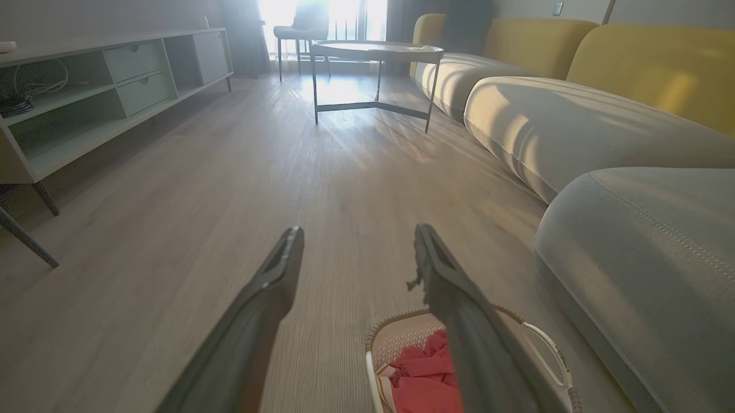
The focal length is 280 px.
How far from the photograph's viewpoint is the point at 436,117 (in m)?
2.102

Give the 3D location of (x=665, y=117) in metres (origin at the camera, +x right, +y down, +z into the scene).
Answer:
(1.012, -0.267, 0.891)

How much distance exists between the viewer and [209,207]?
102.9cm

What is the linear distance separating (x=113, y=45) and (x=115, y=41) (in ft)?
0.100

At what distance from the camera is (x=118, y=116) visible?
1.271 metres

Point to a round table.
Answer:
[376, 50]

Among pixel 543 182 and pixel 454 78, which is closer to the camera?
pixel 543 182

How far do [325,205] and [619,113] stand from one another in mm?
1080

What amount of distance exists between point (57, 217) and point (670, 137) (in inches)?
79.68

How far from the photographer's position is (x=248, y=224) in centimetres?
94.8

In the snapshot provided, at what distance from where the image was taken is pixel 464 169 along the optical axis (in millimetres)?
1369

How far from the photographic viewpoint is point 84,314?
2.122ft

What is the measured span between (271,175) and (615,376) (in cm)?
124.2

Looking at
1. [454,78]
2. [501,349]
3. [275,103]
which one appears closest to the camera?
[501,349]

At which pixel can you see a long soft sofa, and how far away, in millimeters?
(574,115), 984 millimeters

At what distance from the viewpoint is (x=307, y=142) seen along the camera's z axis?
157.4 centimetres

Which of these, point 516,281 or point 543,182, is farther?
point 543,182

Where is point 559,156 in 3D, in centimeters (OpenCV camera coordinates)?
(69.1, -14.5, 97.9)

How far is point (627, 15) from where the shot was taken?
1.701 metres
